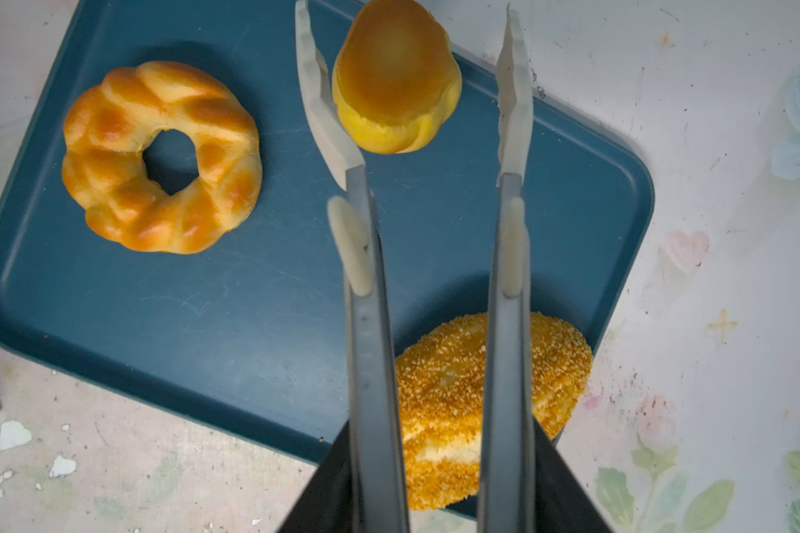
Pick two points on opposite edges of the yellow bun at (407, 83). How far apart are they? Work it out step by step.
True span ≈ 6.4 cm
Edge pixels: (340, 53), (455, 105)
Apparent span = sqrt((455 - 340)^2 + (105 - 53)^2) = 126 px
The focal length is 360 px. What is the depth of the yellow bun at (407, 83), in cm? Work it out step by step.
Depth = focal length * true span / apparent span = 360 * 6.4 / 126 = 18.3 cm
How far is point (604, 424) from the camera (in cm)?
28.1
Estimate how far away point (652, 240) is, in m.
0.28
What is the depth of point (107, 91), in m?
0.20
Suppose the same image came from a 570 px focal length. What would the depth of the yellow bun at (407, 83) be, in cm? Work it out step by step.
Depth = focal length * true span / apparent span = 570 * 6.4 / 126 = 29.0 cm
